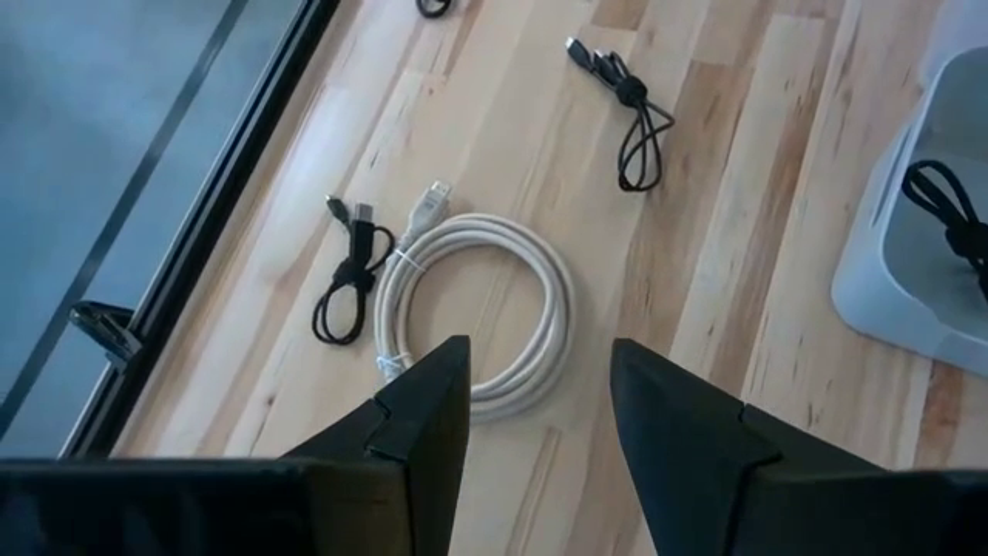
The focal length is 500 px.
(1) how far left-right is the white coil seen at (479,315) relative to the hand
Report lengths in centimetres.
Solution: 2.3 centimeters to the left.
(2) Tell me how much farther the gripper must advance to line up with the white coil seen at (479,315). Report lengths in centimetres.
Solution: 22.0 centimeters.
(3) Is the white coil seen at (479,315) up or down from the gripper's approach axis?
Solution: Down.
